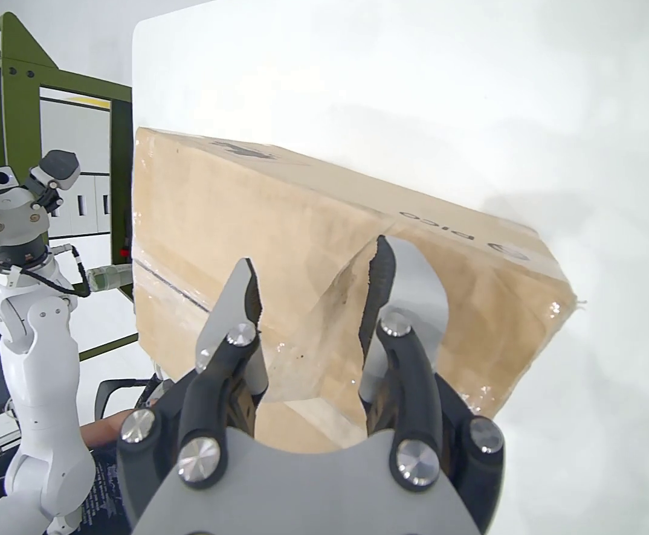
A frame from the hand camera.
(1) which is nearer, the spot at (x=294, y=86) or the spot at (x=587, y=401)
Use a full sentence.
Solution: Of the spot at (x=294, y=86) and the spot at (x=587, y=401), the lower depth value goes to the spot at (x=587, y=401).
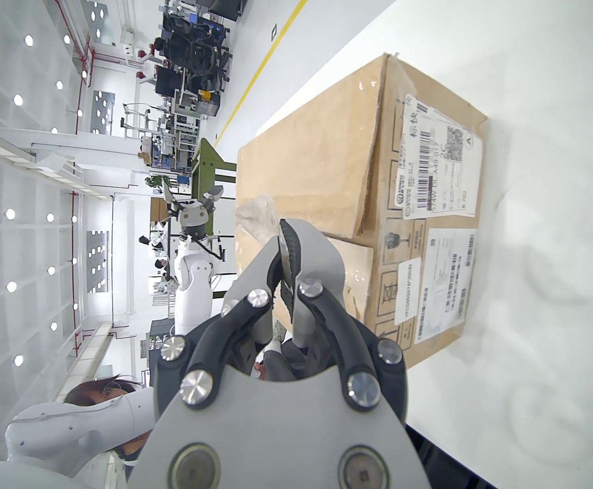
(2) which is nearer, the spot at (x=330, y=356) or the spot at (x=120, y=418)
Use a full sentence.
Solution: Of the spot at (x=330, y=356) and the spot at (x=120, y=418), the lower depth value goes to the spot at (x=330, y=356).
